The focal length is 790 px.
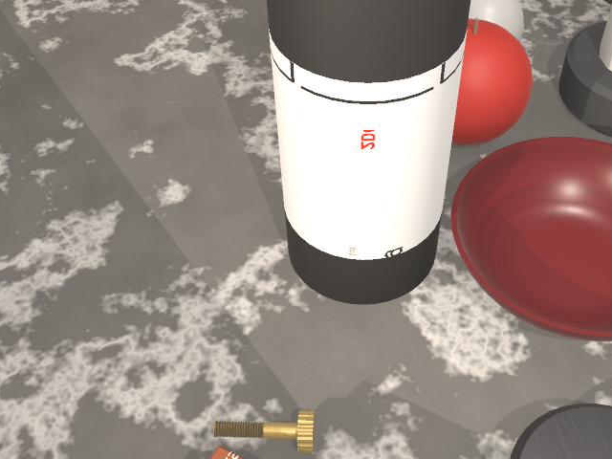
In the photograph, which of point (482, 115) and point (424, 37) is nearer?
point (424, 37)

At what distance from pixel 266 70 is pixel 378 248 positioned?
22.9 centimetres

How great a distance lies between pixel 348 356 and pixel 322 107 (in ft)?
0.472

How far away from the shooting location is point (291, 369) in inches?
16.21

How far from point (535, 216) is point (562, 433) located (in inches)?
6.30

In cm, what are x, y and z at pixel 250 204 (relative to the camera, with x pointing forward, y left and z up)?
(49.1, 3.5, 1.6)

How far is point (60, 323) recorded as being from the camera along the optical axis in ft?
1.434

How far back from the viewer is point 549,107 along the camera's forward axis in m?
0.541

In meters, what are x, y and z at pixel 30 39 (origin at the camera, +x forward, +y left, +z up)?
(0.615, 0.214, 0.147)

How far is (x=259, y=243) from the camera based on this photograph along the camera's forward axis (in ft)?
1.541

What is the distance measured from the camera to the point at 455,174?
0.501 meters

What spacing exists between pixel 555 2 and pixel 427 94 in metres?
0.348

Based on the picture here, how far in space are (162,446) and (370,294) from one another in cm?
13.4

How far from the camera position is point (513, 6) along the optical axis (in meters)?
0.537

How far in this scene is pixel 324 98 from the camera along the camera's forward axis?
1.092 ft

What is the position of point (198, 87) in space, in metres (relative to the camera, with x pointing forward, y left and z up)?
(0.569, 0.078, 0.102)

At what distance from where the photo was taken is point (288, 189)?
15.91 inches

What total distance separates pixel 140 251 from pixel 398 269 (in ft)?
0.512

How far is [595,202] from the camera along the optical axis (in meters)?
0.466
